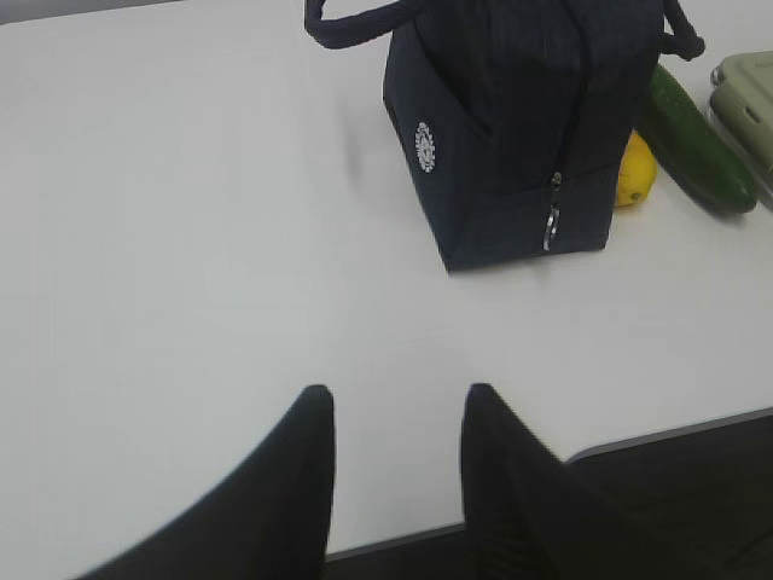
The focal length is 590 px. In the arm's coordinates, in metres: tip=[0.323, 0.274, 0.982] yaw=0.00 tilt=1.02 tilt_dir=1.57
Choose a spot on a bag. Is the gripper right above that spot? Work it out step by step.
Bag: at (519, 121)
Where the gripper would land: below the image
Error right in the image ≈ 0.072 m
Error up in the image ≈ 0.228 m
Image right, in the arm's axes = (cos(yaw), sin(yaw)) = (cos(0.00), sin(0.00)) = (1.000, 0.000)
Image up, in the arm's axes = (-sin(yaw), cos(yaw)) = (0.000, 1.000)
Move = error right · image right + error up · image up = 0.072 · (1.000, 0.000) + 0.228 · (0.000, 1.000) = (0.072, 0.228) m
Target = tip + move = (0.323, 0.274) + (0.072, 0.228) = (0.395, 0.502) m
Length of the move = √(0.072² + 0.228²) = 0.239 m
Lined up (within 0.02 m)? 0.239 ≥ 0.02, so no
